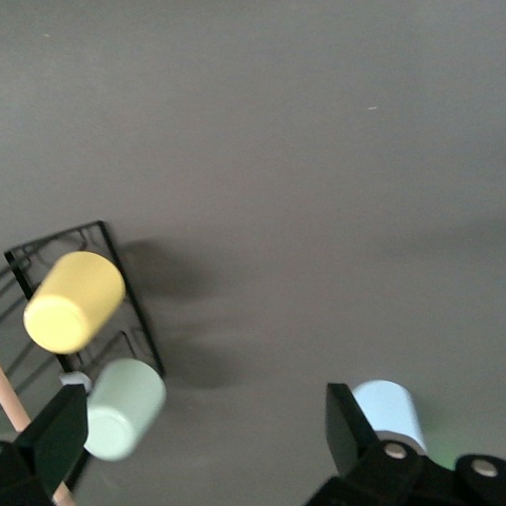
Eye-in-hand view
longest dimension the yellow cup near (80, 292)
Tell me briefly.
close to 107 mm
width of the yellow cup near (80, 292)? Tell me briefly.
Around 70 mm, I'd say.
What's the camera depth reading for the yellow cup near (80, 292)? Tell me briefly.
375 mm or so.
